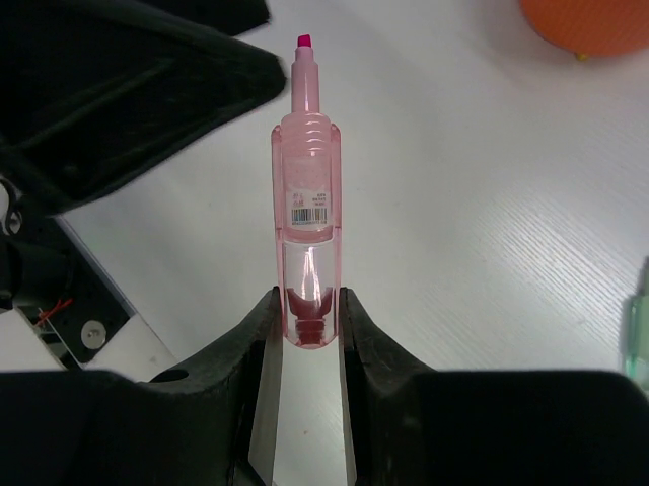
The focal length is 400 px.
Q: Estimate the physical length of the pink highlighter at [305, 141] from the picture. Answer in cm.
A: 12.4
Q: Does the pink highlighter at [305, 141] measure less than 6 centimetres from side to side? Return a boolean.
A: true
